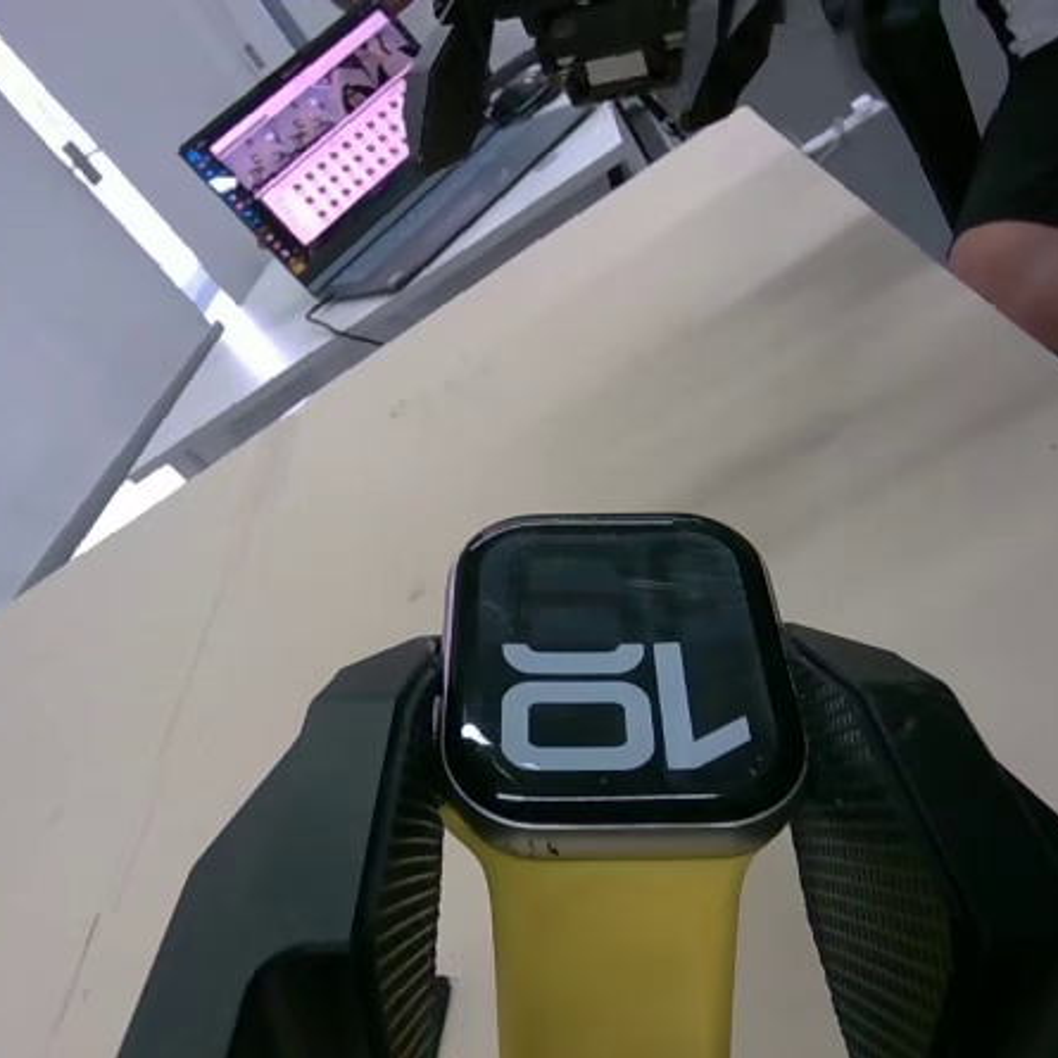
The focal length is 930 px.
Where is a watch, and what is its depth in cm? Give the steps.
Position in the image: (621, 735)
Endpoints: (452, 828), (781, 828)
Span in the image = 781 - 452 = 329 px
Real span ≈ 2.8 cm
Depth = focal length · real span / span in the image = 930 · 2.8 / 329 = 7.9 cm
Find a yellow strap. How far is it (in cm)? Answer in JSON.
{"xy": [616, 949], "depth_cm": 8.4}
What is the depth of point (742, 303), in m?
0.473
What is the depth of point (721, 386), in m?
0.422
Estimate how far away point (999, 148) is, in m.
0.938
